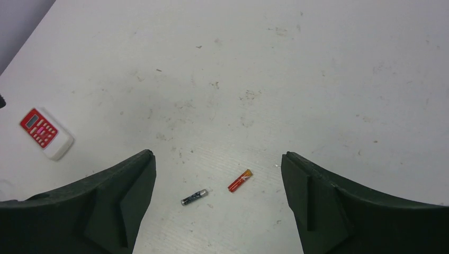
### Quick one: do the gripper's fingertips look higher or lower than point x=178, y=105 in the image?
lower

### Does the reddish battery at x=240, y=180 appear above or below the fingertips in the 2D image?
below

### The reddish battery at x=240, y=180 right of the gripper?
yes

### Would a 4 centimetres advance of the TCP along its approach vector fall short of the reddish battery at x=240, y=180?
yes

